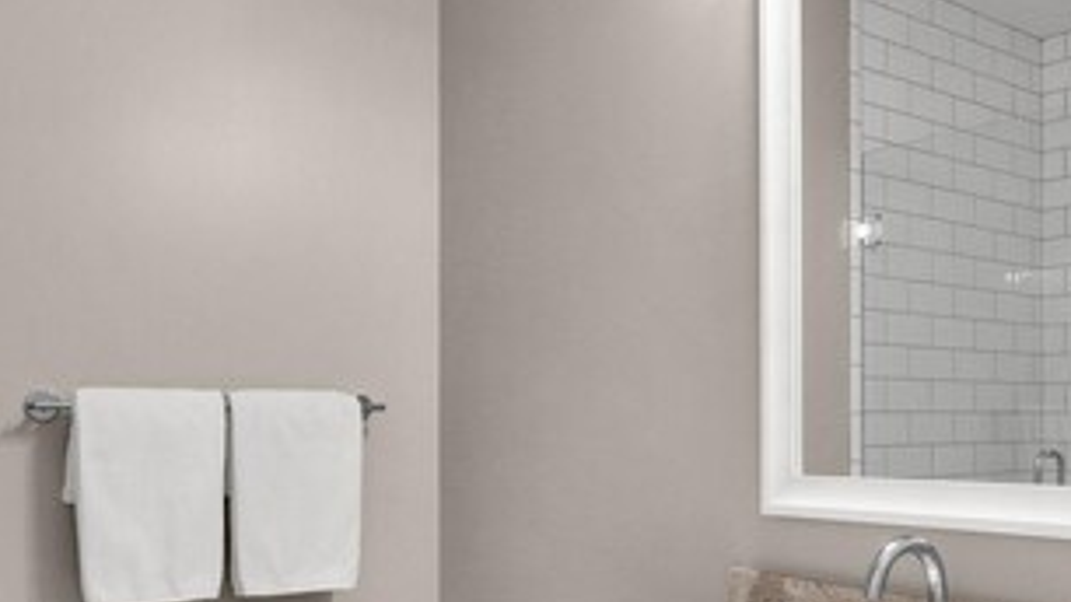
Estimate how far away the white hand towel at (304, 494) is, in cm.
203.1
